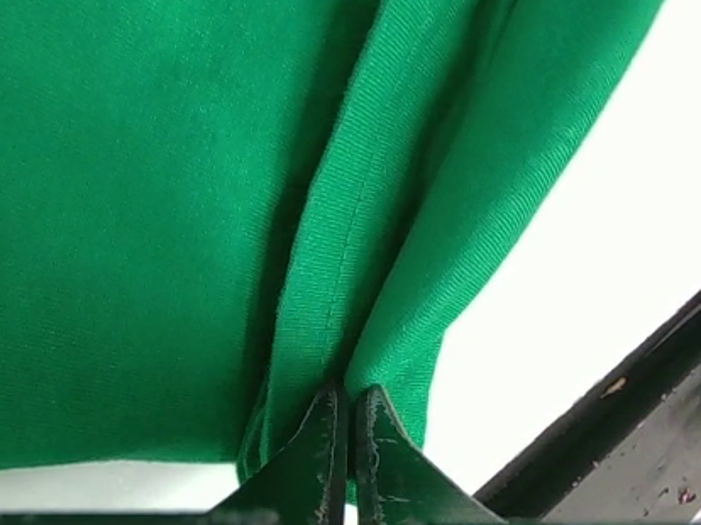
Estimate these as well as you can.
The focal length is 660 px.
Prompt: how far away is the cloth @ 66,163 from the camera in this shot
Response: The cloth @ 66,163 sits about 4.1 inches away.

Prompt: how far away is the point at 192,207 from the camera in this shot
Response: The point at 192,207 sits about 4.7 inches away.

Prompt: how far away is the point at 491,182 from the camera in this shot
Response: The point at 491,182 sits about 5.3 inches away.

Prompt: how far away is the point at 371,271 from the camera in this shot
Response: The point at 371,271 sits about 5.6 inches away.

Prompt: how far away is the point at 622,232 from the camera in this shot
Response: The point at 622,232 sits about 9.2 inches away.

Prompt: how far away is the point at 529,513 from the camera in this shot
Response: The point at 529,513 sits about 10.0 inches away.

